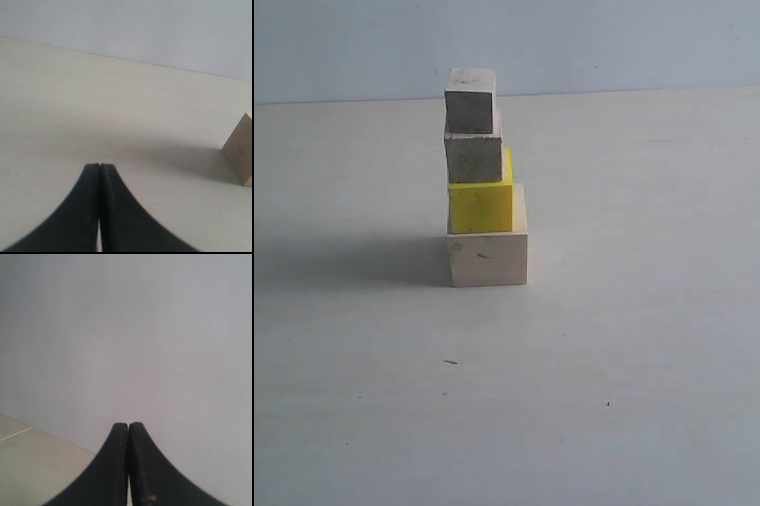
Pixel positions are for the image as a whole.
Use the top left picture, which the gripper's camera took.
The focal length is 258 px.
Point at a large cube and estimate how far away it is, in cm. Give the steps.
Position in the image: (249, 153)
Edges: (245, 113), (245, 185)
Apparent span = 185 − 113 = 72 px
Real span ≈ 10.7 cm
Depth = focal length × real span ÷ apparent span = 258 × 10.7 ÷ 72 = 38.3 cm
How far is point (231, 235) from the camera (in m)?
0.311
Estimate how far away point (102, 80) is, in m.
0.563
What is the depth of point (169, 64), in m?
0.686
